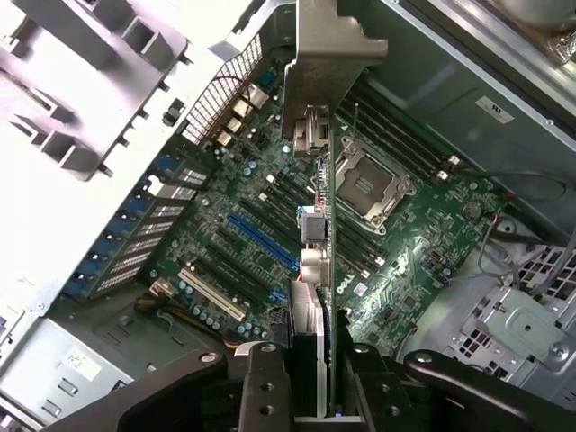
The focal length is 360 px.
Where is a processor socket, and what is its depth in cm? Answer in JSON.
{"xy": [371, 189], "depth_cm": 39.3}
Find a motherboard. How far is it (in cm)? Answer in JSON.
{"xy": [410, 218], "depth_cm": 39.7}
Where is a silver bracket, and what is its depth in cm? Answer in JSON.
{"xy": [335, 51], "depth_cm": 9.4}
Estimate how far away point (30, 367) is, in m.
0.257
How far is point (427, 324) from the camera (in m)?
0.404
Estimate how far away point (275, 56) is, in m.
0.367
